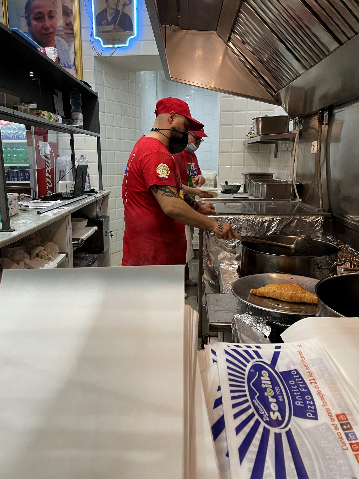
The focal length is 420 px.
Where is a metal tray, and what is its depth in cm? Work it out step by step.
Pixel: (271, 302)
Endpoints: (231, 286), (316, 304)
Apparent size = √((316 - 231)² + (304 - 286)²) = 87 px
Physical size ≈ 29.9 cm
Distance from the camera = focal length · physical size / apparent size = 420 · 29.9 / 87 = 144.3 cm
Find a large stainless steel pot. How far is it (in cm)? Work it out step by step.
Pixel: (287, 259)
Endpoints: (240, 255), (346, 261)
Apparent size = √((346 - 240)² + (261 - 255)²) = 106 px
Physical size ≈ 42.1 cm
Distance from the camera = focal length · physical size / apparent size = 420 · 42.1 / 106 = 166.8 cm
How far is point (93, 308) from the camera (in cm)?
89.6
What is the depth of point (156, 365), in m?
0.809
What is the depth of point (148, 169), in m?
2.235
